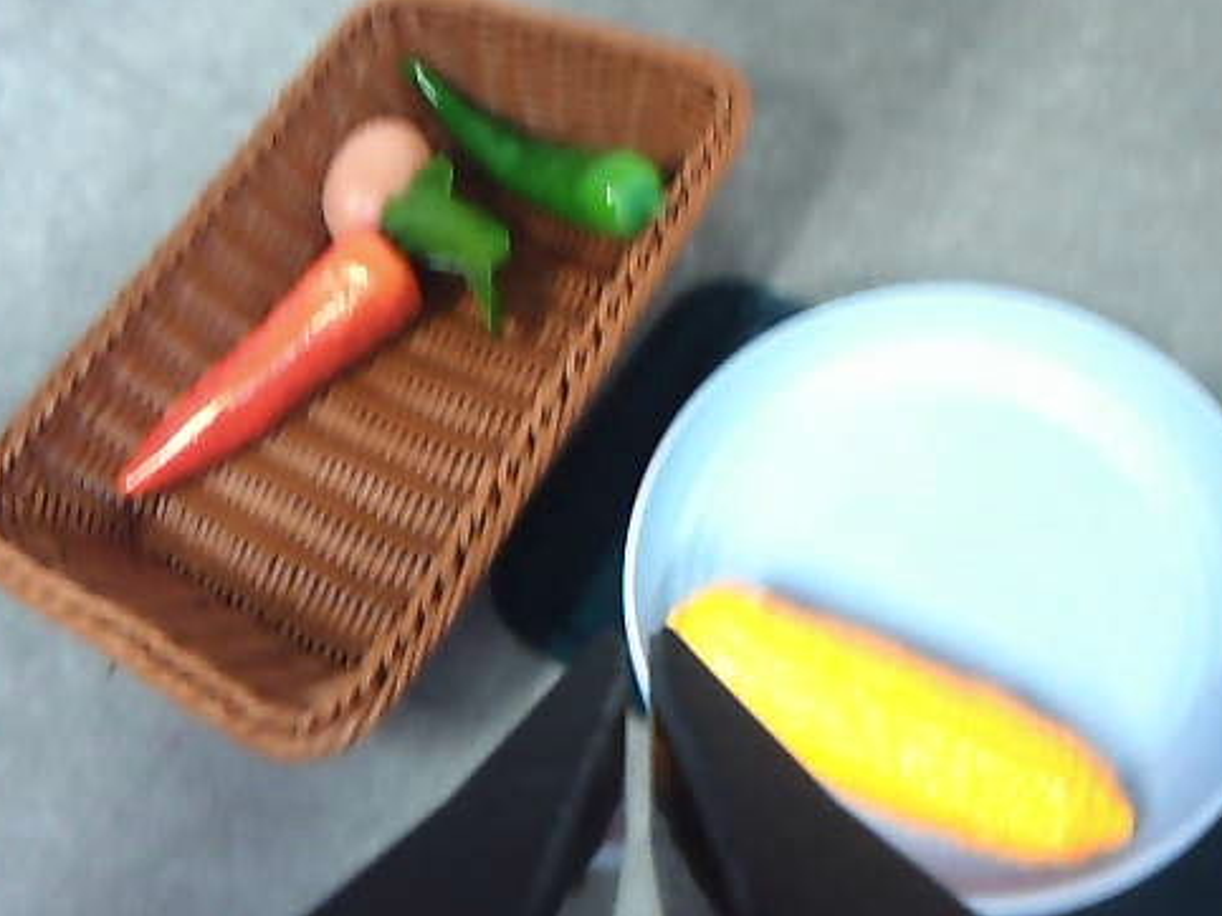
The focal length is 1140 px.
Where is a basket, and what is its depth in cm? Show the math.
Pixel: (309, 519)
Opposite edges: (135, 668), (557, 19)
Span in the image = √((557 - 135)² + (668 - 19)²) = 774 px
Actual span ≈ 29.1 cm
Distance = focal length · actual span / span in the image = 1140 · 29.1 / 774 = 42.9 cm
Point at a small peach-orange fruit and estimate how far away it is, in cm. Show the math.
Pixel: (375, 168)
Opposite edges: (327, 226), (409, 120)
Span in the image = √((409 - 327)² + (226 - 120)²) = 134 px
Actual span ≈ 5.6 cm
Distance = focal length · actual span / span in the image = 1140 · 5.6 / 134 = 47.6 cm
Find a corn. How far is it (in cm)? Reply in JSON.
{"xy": [896, 730], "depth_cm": 32.3}
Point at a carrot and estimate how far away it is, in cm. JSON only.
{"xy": [271, 368], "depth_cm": 43.6}
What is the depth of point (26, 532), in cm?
41.1
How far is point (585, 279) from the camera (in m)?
0.466
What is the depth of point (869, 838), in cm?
7.8
